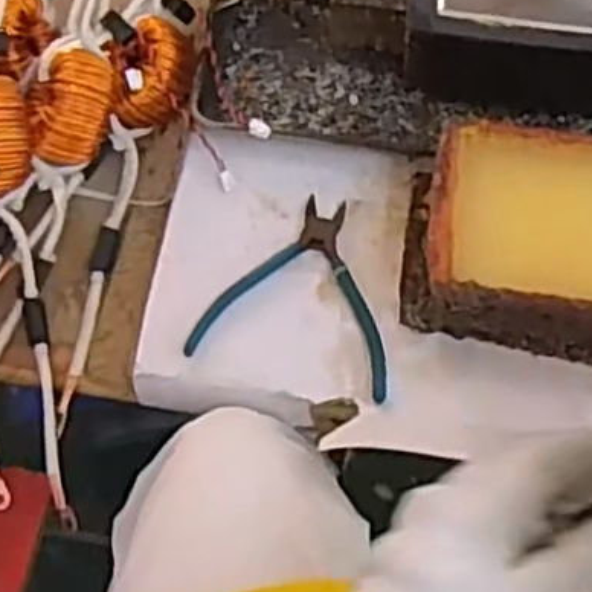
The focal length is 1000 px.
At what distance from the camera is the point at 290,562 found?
56.3cm

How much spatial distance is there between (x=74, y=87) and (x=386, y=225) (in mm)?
234

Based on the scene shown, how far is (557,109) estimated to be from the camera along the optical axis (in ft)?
2.393

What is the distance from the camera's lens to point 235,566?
567 millimetres

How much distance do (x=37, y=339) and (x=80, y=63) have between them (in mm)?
189

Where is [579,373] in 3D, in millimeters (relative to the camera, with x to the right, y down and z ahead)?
(181, 48, 653)

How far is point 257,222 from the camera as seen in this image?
696 mm

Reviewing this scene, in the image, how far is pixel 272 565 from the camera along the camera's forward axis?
1.844ft

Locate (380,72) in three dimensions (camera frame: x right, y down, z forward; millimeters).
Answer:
(65, -171, 749)

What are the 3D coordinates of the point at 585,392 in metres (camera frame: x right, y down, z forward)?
(0.182, 0.059, 0.643)

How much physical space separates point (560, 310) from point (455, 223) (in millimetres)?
81

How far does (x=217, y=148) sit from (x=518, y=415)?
273mm

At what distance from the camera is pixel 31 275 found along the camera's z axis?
679mm

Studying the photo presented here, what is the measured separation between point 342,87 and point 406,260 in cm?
15.6

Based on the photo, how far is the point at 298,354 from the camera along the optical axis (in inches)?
25.41

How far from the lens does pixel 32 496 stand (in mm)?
682

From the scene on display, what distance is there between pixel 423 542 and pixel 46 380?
12.83 inches

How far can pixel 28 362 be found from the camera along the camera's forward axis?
0.686 m
